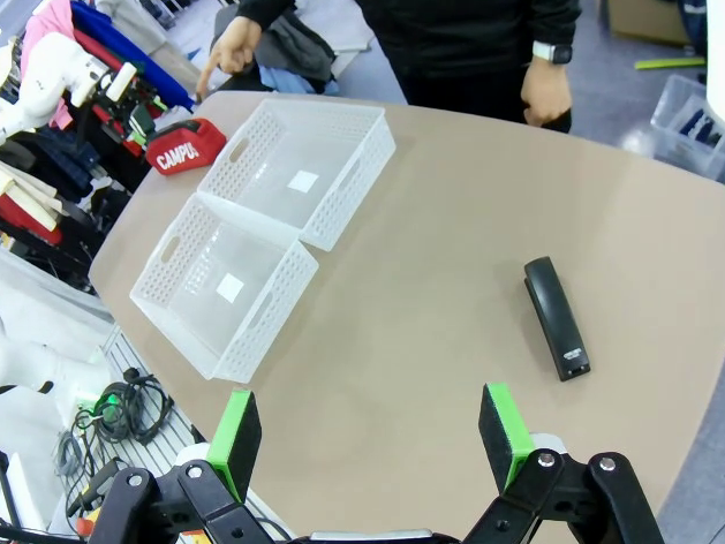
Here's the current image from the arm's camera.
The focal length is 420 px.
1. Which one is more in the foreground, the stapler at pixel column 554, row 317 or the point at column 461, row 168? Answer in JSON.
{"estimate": "stapler at pixel column 554, row 317"}
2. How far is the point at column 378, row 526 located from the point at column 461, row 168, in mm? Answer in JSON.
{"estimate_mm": 449}
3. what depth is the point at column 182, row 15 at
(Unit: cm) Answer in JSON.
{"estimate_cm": 451.5}
